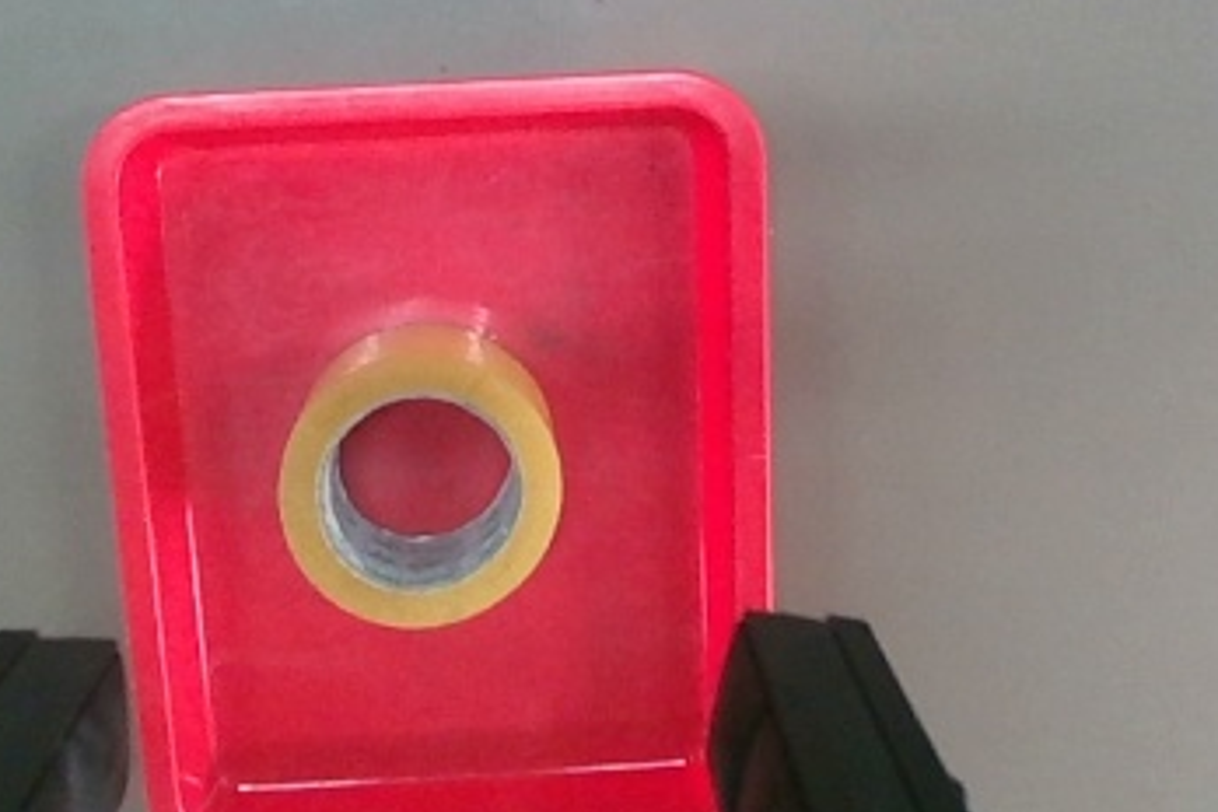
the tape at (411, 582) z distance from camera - 54.1 centimeters
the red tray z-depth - 56.0 centimeters
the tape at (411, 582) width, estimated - 10.9 centimeters
